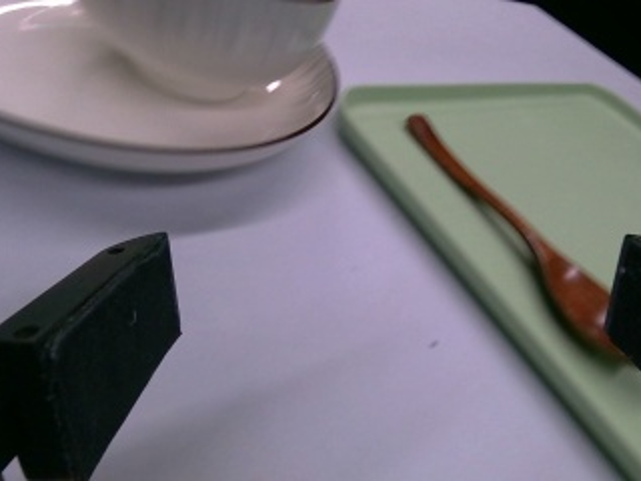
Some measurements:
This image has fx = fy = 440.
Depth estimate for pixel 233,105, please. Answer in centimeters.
Roughly 23.9 cm.
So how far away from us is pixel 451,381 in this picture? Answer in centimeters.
Roughly 17.0 cm.
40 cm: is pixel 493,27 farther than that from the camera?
Yes.
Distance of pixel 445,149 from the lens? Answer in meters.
Roughly 0.267 m.
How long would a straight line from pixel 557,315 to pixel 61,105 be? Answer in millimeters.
Roughly 255 mm.
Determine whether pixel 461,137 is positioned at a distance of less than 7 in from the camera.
No.
